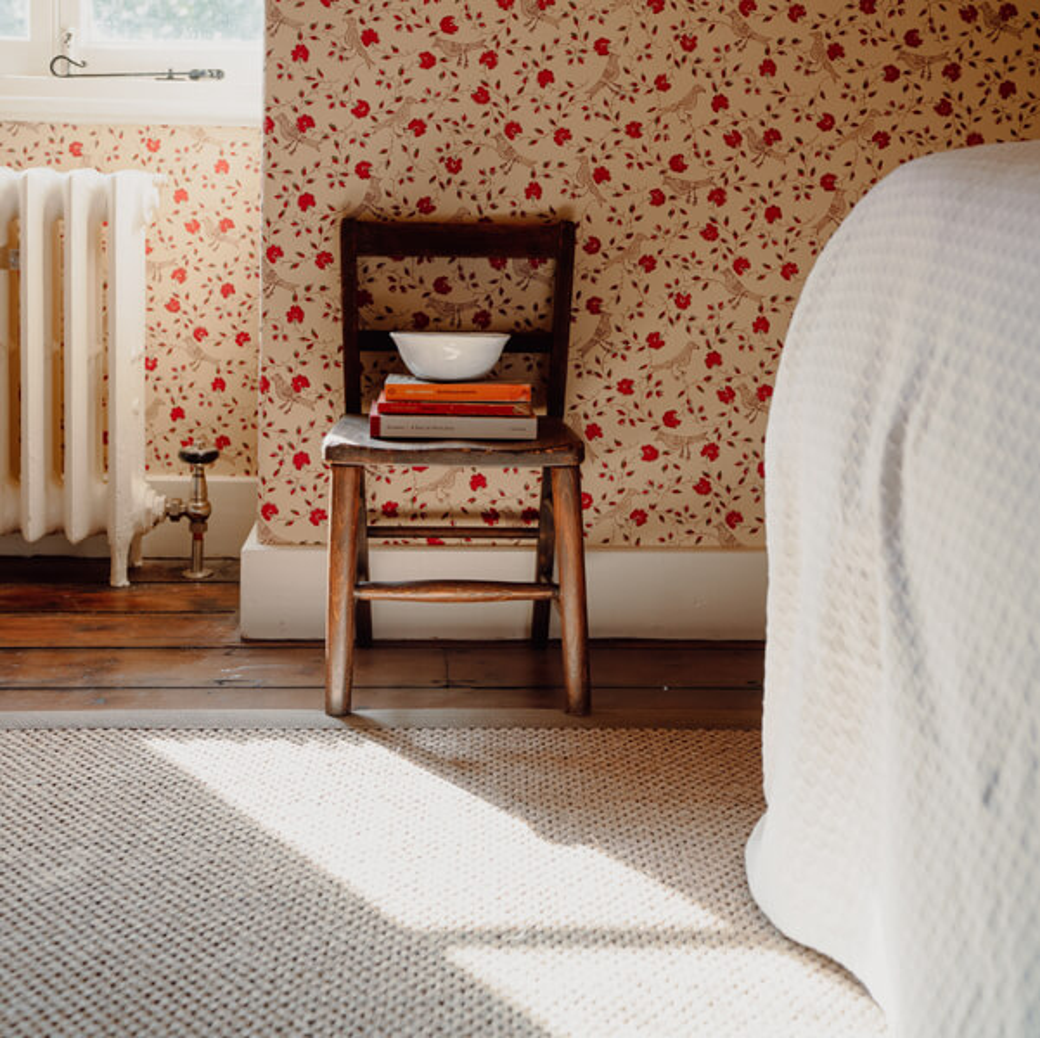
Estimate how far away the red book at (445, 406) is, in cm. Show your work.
Opposite edges: (376, 406), (532, 407)
Physical size ≈ 20.7 cm
Apparent size = sqrt((532 - 376)^2 + (407 - 406)^2) = 156 px
Focal length ≈ 1270 px
Depth = focal length * physical size / apparent size = 1270 * 20.7 / 156 = 168.5 cm
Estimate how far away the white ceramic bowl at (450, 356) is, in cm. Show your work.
Opposite edges: (390, 337), (510, 339)
Physical size ≈ 16.8 cm
Apparent size = sqrt((510 - 390)^2 + (339 - 337)^2) = 120 px
Depth = focal length * physical size / apparent size = 1270 * 16.8 / 120 = 177.8 cm
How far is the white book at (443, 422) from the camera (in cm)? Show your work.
Opposite edges: (370, 420), (537, 433)
Physical size ≈ 22.2 cm
Apparent size = sqrt((537 - 370)^2 + (433 - 420)^2) = 168 px
Depth = focal length * physical size / apparent size = 1270 * 22.2 / 168 = 167.8 cm
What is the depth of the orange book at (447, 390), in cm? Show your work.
Opposite edges: (384, 387), (531, 391)
Physical size ≈ 19.7 cm
Apparent size = sqrt((531 - 384)^2 + (391 - 387)^2) = 147 px
Depth = focal length * physical size / apparent size = 1270 * 19.7 / 147 = 170.2 cm
